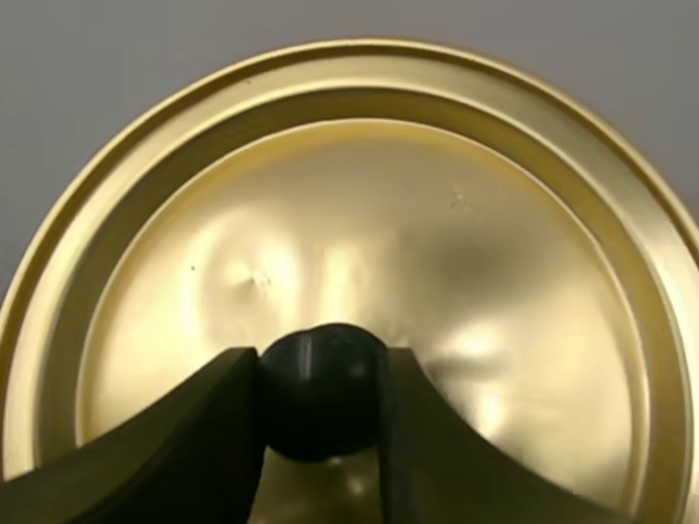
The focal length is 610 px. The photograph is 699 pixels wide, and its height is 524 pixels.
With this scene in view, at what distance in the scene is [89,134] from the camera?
31.6 centimetres

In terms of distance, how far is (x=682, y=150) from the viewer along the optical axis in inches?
10.59

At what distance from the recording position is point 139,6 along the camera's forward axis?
24.4 centimetres

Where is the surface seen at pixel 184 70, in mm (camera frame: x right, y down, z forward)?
(-74, -86, 270)

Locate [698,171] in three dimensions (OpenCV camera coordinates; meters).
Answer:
(0.168, -0.043, 0.279)

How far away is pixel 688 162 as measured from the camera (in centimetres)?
27.5

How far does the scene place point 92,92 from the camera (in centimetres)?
29.0

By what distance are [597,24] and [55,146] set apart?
0.276 m

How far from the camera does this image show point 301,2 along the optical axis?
232mm

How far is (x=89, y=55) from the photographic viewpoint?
0.270m

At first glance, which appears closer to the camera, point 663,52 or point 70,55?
point 663,52

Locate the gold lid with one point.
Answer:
(497,252)

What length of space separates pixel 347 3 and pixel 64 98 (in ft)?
0.505

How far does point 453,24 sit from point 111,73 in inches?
6.21

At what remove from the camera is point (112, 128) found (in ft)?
1.012

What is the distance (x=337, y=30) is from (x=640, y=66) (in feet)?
0.408
